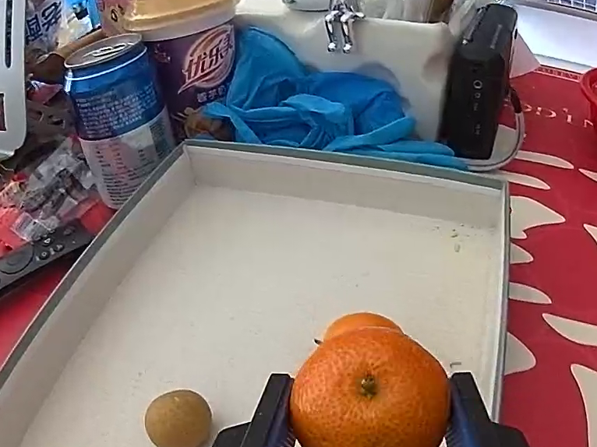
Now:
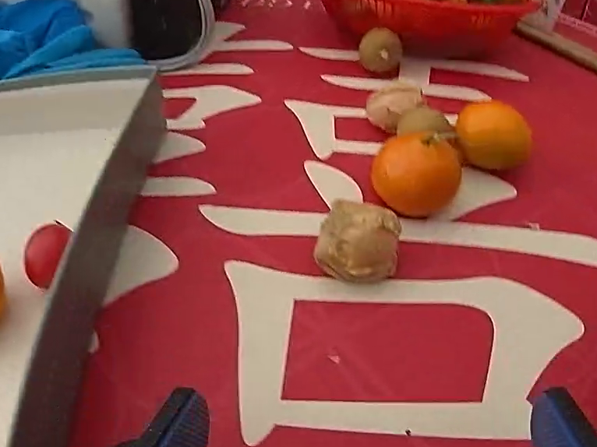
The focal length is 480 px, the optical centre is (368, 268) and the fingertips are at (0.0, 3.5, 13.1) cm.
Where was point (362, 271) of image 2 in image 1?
out of view
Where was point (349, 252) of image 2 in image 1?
out of view
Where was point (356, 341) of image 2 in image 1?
out of view
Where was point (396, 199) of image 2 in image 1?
out of view
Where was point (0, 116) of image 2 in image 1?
[336, 185]
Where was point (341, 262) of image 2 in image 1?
out of view
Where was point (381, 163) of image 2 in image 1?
out of view
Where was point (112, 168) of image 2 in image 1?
[505, 279]
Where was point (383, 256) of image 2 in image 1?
out of view
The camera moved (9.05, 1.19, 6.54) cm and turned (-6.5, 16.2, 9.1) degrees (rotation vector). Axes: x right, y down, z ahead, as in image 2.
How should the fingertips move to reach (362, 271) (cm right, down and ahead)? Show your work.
In image 1: out of view, so can't triangulate
Depth by eye ≈ 16.0 cm
Right of the camera = (x - centre x) × depth / focal length = (362 - 368) × 16.0 / 480 = -0.2 cm
Down from the camera = (y - centre y) × depth / focal length = (271 - 268) × 16.0 / 480 = 0.1 cm
Offset = (right, down, depth) - fingertips = (-0.2, 0.1, 16.0) - (0.0, 3.5, 13.1) = (-0.2, -3.4, 2.9) cm
Would the fingertips close on that exact spot? no
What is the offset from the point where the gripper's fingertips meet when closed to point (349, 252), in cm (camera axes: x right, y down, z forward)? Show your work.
In image 1: out of view, so can't triangulate
Depth by eye ≈ 15.6 cm
Right of the camera = (x - centre x) × depth / focal length = (349 - 368) × 15.6 / 480 = -0.6 cm
Down from the camera = (y - centre y) × depth / focal length = (252 - 268) × 15.6 / 480 = -0.5 cm
Offset = (right, down, depth) - fingertips = (-0.6, -0.5, 15.6) - (0.0, 3.5, 13.1) = (-0.6, -4.0, 2.5) cm
Would the fingertips close on that exact spot? no
